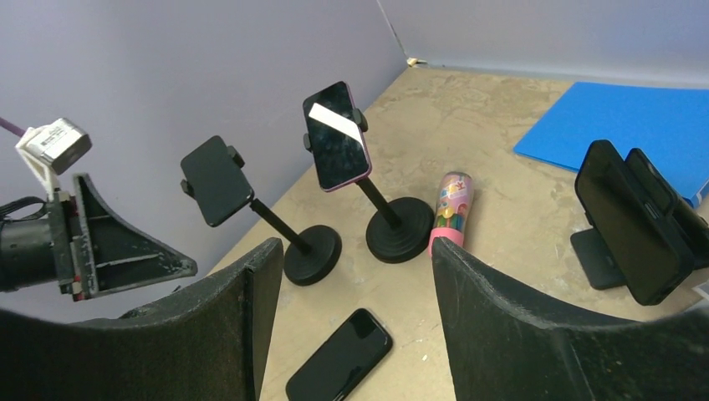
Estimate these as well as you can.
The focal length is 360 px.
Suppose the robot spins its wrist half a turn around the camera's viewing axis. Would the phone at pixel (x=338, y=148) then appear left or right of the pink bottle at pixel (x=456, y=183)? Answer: right
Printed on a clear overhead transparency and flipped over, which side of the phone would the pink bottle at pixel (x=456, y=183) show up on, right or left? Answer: left
